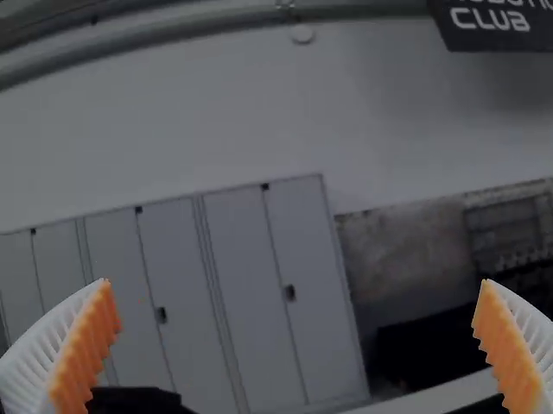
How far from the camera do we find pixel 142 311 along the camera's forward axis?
348.5cm

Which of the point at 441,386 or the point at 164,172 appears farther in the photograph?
the point at 164,172

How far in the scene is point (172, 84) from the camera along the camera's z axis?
163.34 inches

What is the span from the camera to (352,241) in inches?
168.89

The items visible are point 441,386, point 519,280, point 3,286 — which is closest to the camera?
point 441,386

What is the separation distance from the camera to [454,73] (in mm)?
4633

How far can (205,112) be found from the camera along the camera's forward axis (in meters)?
4.165

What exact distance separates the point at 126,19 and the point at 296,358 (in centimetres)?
359.9

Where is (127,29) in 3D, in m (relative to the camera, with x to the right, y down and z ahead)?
(-1.705, -1.822, 4.042)

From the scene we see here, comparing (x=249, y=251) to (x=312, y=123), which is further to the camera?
(x=312, y=123)

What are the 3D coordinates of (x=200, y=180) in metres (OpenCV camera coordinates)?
(-0.878, -0.305, 4.084)

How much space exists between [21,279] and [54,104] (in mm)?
1726

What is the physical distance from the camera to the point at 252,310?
358.0 centimetres

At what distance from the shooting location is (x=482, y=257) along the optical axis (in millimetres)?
4352

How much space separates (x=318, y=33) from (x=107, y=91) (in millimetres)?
2150

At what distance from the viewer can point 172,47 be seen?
13.778 ft

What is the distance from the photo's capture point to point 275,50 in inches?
171.36

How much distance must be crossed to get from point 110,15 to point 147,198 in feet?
6.611

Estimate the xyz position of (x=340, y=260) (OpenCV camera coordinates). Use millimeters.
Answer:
(306, 347, 3703)

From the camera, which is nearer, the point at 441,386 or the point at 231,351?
the point at 441,386

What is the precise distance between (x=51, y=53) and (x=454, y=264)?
15.004 ft

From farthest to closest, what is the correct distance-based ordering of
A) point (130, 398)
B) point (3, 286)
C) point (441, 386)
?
point (3, 286) > point (441, 386) > point (130, 398)

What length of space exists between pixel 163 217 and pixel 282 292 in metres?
1.087
